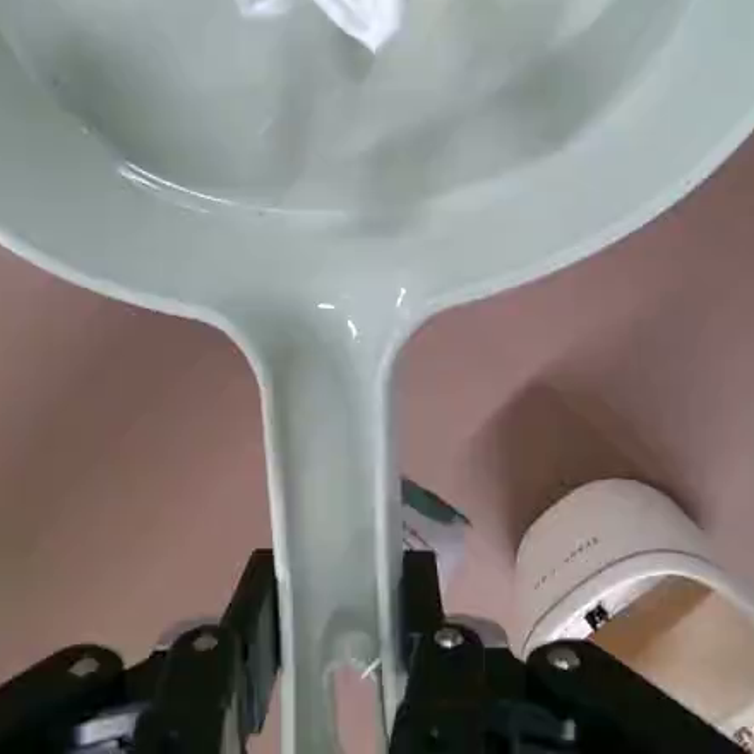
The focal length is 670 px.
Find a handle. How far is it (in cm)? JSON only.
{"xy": [323, 364], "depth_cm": 15.3}
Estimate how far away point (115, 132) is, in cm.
19.6
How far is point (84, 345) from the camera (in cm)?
49.0
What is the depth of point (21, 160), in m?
0.172
